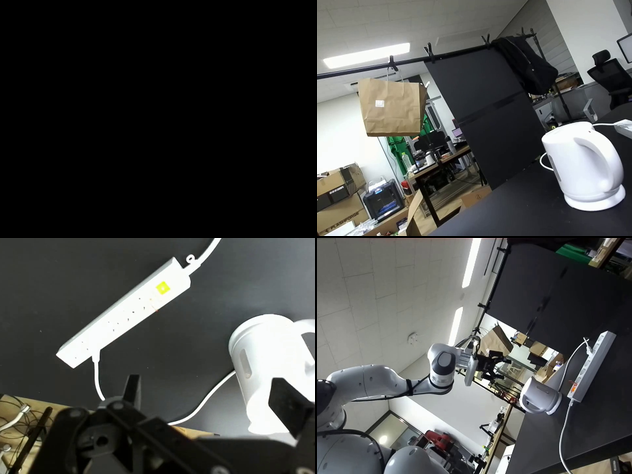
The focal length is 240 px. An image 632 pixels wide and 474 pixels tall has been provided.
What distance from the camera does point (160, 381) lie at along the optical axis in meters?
0.618

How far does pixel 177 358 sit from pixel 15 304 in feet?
1.202

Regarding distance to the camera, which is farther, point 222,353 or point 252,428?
point 222,353

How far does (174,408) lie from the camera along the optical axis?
68.0cm

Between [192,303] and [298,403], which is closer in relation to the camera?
[298,403]

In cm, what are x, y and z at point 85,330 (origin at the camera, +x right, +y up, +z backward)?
(-15.0, 5.3, -50.5)

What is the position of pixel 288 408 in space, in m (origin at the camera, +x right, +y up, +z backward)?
(0.074, -0.030, -0.135)

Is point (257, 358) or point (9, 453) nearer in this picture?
point (257, 358)

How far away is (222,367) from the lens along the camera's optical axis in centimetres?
56.6

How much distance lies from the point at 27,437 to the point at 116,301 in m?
2.329

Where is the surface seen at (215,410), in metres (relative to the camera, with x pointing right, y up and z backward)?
(0.163, -0.152, -0.671)

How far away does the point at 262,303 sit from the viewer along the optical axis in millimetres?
454

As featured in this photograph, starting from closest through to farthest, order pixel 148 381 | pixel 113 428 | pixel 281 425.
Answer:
pixel 113 428 < pixel 281 425 < pixel 148 381

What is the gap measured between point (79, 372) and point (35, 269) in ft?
0.872

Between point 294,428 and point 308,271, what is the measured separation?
15.06 inches

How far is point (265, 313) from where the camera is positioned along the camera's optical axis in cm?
46.6

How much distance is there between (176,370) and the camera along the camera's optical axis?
0.586 meters

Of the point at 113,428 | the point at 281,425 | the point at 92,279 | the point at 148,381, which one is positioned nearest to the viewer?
the point at 113,428

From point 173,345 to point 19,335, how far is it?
357 millimetres

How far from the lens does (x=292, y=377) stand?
33.8 cm

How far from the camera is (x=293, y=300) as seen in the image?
17.49 inches

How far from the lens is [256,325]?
45.7cm

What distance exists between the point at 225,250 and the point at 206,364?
25.3cm
